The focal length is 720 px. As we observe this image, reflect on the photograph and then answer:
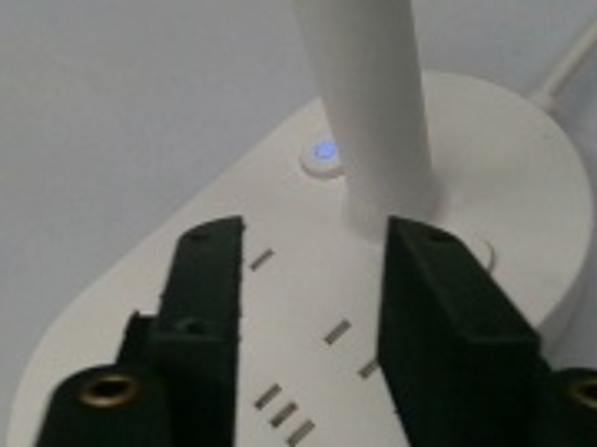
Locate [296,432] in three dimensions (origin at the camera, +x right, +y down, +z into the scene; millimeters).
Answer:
(-1, 51, 175)

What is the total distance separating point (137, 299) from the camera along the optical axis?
20.4 centimetres

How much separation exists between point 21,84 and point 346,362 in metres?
0.210

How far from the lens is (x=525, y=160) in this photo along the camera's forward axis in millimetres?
201

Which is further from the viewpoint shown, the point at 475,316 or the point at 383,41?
the point at 383,41

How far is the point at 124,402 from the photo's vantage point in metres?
0.067

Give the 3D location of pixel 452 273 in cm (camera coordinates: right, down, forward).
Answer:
(1.9, 0.6, 9.0)

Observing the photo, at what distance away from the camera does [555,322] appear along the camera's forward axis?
0.186 m

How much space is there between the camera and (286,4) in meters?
0.296

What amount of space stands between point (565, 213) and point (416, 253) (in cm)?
10.9

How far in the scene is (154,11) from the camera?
0.314 metres

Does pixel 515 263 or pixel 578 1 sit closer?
pixel 515 263

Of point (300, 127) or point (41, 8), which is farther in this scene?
point (41, 8)

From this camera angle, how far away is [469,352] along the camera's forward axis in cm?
7.4

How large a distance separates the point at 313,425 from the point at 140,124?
153mm

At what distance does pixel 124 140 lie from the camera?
27.9cm

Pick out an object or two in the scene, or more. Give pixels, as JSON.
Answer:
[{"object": "lit blue button", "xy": [326, 150]}]

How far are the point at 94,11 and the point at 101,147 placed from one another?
0.082 meters
